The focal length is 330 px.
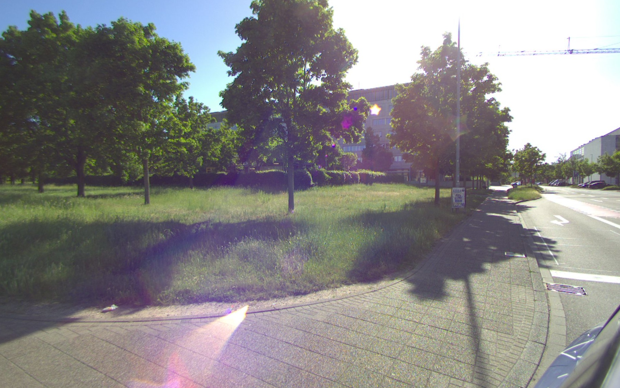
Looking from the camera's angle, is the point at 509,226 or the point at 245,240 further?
the point at 509,226

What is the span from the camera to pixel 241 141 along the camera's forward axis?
15112 mm

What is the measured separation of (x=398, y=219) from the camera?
34.2 ft

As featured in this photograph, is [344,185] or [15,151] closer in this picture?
[15,151]

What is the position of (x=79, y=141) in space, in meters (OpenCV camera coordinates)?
(-12.33, -2.70, 17.57)

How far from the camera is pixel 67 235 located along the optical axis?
6.50 m

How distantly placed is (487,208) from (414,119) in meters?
6.19

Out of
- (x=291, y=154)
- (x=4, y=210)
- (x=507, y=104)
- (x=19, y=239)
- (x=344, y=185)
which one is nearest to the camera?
(x=19, y=239)

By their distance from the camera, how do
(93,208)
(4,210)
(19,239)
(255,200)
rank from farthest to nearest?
(255,200), (93,208), (4,210), (19,239)

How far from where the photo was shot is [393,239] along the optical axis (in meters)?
7.39

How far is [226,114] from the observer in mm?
13010

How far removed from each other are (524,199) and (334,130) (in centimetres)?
2111

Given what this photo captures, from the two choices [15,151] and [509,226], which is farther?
[15,151]

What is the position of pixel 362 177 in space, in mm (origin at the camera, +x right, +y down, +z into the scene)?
(8045, -2495, 52058)

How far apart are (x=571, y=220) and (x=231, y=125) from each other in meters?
14.9

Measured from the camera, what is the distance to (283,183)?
37.8m

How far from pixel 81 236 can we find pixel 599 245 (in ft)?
39.2

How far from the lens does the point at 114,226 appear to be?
740cm

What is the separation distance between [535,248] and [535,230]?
367cm

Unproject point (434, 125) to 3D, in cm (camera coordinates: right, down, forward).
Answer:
(616, -329, 1665)

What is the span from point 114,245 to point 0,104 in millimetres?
21760

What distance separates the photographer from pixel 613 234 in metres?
10.2

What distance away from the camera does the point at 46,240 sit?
6118 millimetres
